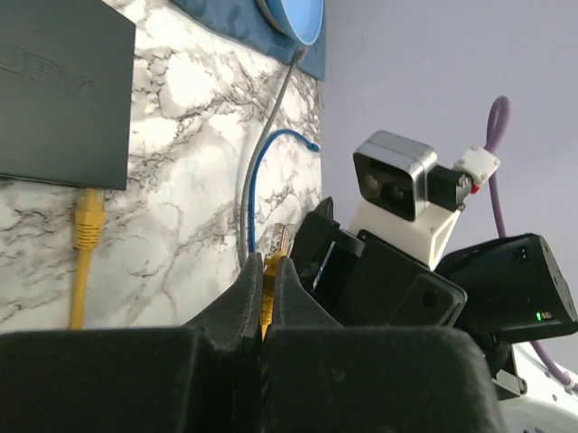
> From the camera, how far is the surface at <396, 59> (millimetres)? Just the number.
613
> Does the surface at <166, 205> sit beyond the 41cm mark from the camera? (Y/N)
N
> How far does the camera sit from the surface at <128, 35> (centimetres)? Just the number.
20.2
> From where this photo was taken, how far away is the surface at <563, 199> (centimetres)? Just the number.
58.2
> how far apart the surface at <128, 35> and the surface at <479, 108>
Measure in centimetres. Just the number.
57.1
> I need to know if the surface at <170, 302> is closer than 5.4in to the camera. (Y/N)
N
